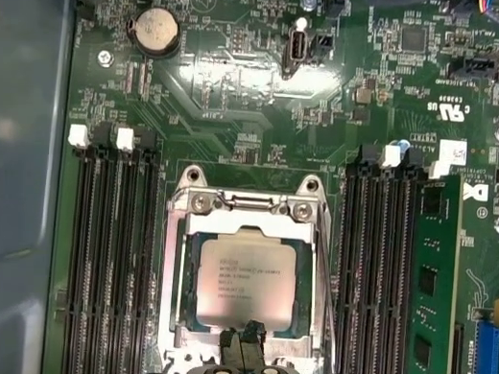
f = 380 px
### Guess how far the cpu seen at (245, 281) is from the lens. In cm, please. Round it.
17

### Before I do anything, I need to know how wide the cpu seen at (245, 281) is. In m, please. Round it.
0.04

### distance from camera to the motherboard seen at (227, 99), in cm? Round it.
18

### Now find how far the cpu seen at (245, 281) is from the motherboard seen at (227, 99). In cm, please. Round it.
9

